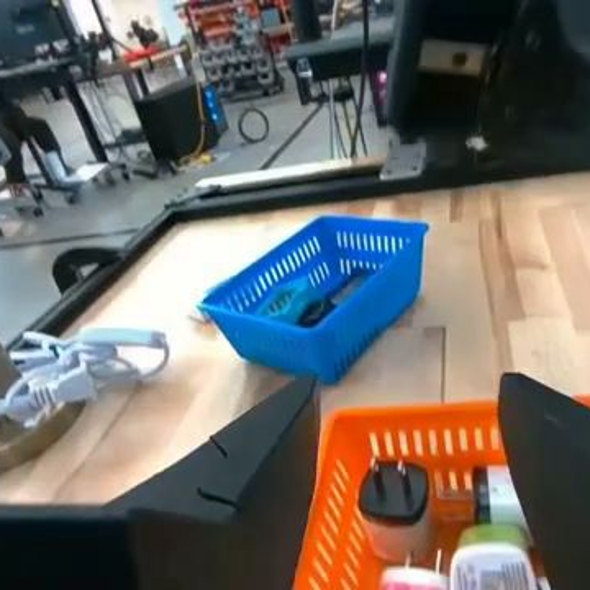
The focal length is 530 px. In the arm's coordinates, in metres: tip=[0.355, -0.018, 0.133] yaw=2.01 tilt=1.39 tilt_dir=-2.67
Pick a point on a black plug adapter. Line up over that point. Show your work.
Black plug adapter: at (394, 494)
Going straight down, the gripper lands: below the image
Gap right in the image ≈ -0.019 m
Gap up in the image ≈ 0.071 m
Image right, in the arm's axes = (cos(yaw), sin(yaw)) = (cos(2.01), sin(2.01)) = (-0.425, 0.905)
Image up, in the arm's axes = (-sin(yaw), cos(yaw)) = (-0.905, -0.425)
Move = gap right × image right + gap up × image up = -0.019 × (-0.425, 0.905) + 0.071 × (-0.905, -0.425) = (-0.056, -0.047) m
Goal = tip + move = (0.355, -0.018) + (-0.056, -0.047) = (0.299, -0.065) m
Length of the move = √((-0.056)² + (-0.047)²) = 0.073 m
Lined up to begin with (within 0.02 m)? 0.073 ≥ 0.02, so no
